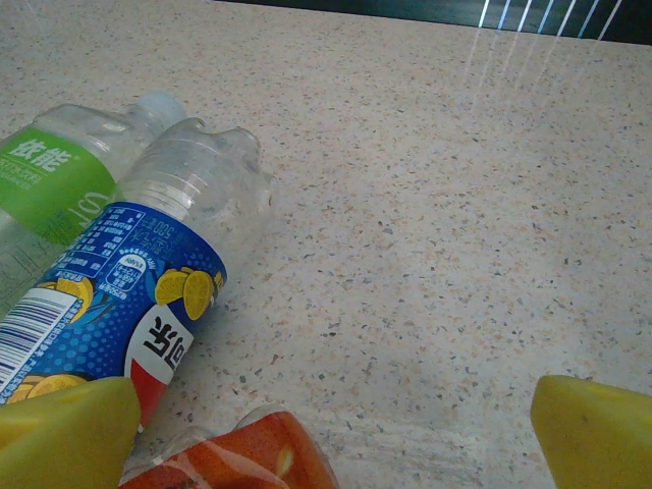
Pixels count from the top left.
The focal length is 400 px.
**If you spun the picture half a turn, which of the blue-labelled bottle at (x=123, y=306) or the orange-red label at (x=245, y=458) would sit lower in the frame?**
the blue-labelled bottle

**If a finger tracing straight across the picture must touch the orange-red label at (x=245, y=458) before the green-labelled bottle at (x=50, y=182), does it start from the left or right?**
right

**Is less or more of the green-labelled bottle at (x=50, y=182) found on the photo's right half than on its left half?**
less

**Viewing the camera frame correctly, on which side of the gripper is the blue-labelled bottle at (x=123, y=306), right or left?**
left

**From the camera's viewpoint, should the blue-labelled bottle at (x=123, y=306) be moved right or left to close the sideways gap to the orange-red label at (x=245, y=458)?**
right

